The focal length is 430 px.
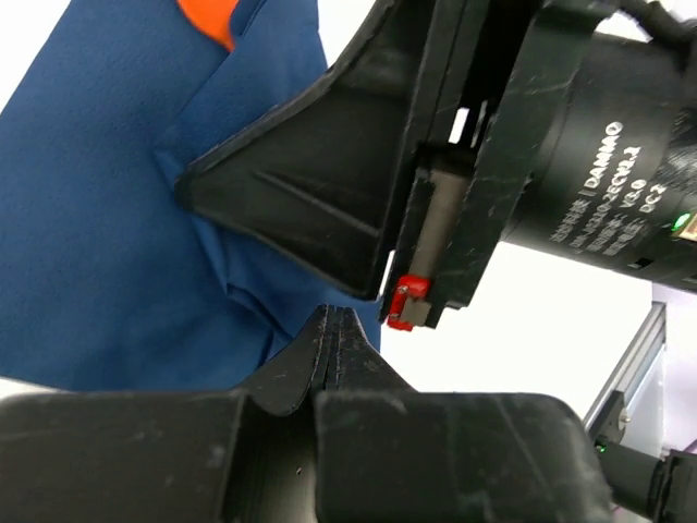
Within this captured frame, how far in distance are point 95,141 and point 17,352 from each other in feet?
0.224

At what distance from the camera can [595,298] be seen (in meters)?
0.451

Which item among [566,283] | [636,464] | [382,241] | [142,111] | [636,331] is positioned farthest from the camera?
[636,331]

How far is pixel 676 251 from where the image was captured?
100 mm

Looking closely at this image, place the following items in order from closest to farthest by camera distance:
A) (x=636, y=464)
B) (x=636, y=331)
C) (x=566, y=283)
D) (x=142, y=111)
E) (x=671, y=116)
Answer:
1. (x=671, y=116)
2. (x=142, y=111)
3. (x=566, y=283)
4. (x=636, y=464)
5. (x=636, y=331)

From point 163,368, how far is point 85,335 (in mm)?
30

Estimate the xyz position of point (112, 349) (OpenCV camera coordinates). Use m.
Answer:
(-0.081, 0.028, 0.143)

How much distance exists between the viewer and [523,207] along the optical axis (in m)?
0.105

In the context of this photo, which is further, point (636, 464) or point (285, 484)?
point (636, 464)

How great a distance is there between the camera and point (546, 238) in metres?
0.110

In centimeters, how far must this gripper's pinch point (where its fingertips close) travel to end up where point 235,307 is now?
4.7

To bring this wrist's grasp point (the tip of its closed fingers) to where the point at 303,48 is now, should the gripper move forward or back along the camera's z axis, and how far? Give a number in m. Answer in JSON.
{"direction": "forward", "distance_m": 0.025}

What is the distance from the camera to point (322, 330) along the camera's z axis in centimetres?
11.5

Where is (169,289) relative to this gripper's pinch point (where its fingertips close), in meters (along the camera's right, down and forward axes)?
(-0.061, -0.008, 0.005)

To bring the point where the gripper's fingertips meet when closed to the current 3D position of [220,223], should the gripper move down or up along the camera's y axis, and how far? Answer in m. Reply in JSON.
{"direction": "up", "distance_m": 0.031}

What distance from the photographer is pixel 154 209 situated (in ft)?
0.482

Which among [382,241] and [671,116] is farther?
[382,241]

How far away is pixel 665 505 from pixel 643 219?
1.451 feet

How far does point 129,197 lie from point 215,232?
1.21 inches

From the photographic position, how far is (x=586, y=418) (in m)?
0.477

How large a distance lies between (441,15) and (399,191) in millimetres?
39

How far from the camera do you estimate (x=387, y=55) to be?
0.098 m

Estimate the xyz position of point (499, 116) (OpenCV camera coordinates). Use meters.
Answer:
(0.029, -0.029, 0.082)

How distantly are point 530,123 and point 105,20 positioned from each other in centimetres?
13.0

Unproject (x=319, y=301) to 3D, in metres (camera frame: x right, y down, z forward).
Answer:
(-0.014, 0.015, 0.190)

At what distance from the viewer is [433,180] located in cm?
9.6

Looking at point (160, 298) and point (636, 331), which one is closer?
point (160, 298)
